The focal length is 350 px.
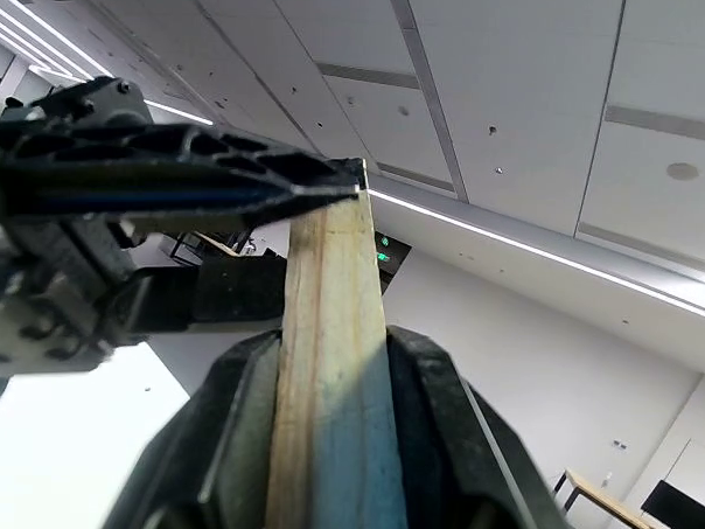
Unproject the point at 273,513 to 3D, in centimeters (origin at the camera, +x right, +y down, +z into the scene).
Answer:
(-1.5, 4.6, 6.2)

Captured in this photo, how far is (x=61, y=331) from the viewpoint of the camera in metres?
0.105

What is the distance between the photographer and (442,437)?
5.5 centimetres

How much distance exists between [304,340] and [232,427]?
0.099 ft

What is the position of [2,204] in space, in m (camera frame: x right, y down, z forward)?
(-0.092, -0.016, 0.092)

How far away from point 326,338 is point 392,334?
1.6 centimetres

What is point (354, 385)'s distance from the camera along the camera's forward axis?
77 mm

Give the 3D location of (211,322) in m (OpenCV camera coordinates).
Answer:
(-0.050, 0.021, 0.125)

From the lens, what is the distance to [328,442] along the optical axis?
2.71 inches

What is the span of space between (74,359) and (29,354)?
12 mm

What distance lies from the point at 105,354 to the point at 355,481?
10.0cm

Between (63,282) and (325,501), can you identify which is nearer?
(325,501)

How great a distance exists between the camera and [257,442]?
65mm

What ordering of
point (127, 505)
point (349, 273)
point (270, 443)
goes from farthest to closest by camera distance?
point (349, 273) > point (270, 443) > point (127, 505)

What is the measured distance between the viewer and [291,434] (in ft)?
0.231

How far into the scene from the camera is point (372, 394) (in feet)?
0.249

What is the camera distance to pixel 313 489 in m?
0.064

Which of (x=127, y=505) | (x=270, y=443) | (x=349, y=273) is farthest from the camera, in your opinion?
(x=349, y=273)

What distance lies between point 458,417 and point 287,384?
3.8 cm

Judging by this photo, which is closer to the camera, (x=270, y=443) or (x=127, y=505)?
(x=127, y=505)

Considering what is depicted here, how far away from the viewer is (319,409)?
0.241ft

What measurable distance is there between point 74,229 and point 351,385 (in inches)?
3.90

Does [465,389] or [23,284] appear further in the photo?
[23,284]
